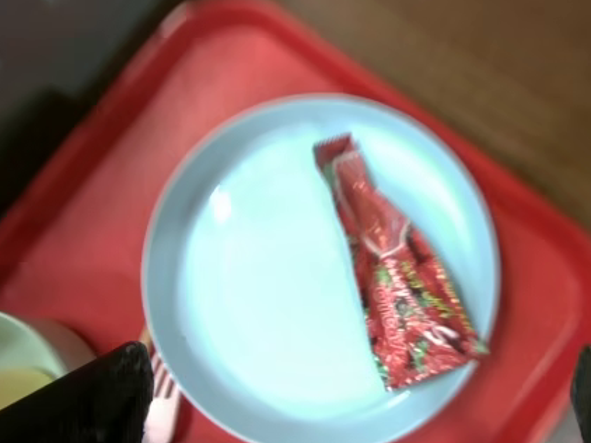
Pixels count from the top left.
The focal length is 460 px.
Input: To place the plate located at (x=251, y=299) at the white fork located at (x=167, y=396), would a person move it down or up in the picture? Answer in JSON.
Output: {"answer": "down"}
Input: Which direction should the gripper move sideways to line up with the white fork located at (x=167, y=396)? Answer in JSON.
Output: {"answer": "left"}
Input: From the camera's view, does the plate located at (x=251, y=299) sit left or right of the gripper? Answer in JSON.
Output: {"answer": "left"}
